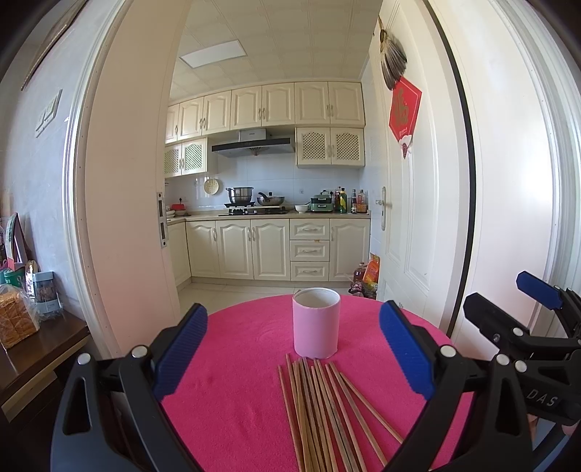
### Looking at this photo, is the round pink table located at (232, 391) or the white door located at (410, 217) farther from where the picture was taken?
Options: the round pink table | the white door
the white door

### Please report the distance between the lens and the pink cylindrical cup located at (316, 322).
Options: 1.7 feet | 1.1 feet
1.1 feet

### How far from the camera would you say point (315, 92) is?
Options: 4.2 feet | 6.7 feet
6.7 feet

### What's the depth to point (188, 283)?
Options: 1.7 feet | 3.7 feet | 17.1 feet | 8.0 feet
8.0 feet

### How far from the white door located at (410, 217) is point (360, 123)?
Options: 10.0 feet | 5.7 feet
5.7 feet

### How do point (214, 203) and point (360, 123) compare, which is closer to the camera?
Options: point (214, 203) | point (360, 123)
point (360, 123)

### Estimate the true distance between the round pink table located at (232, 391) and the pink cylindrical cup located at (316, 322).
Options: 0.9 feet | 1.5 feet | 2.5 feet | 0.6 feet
0.6 feet

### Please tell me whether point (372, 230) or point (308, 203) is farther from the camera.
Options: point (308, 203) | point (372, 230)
point (308, 203)

